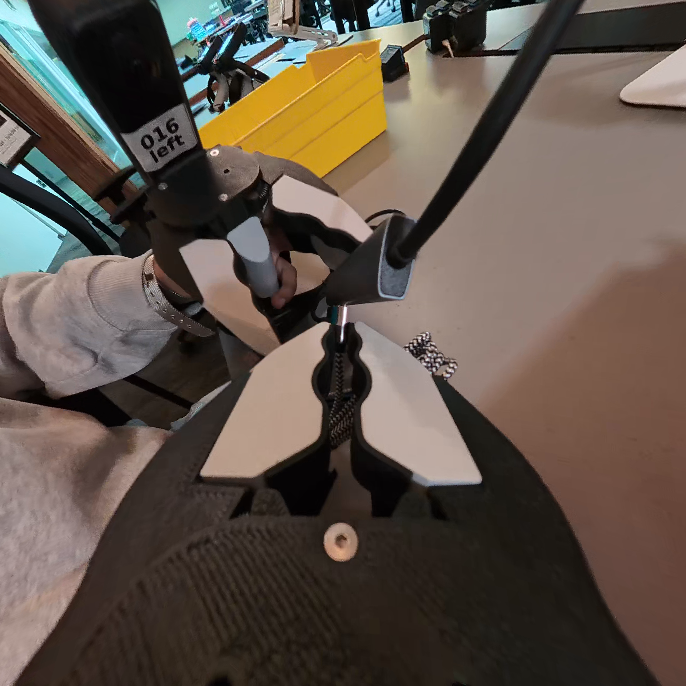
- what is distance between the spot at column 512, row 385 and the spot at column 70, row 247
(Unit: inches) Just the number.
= 210.6
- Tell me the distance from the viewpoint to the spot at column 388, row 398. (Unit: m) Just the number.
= 0.087
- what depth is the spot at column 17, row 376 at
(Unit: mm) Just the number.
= 268
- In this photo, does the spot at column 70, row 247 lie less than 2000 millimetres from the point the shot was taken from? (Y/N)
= N
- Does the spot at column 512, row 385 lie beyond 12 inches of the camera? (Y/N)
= N
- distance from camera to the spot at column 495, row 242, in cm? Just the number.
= 25.4
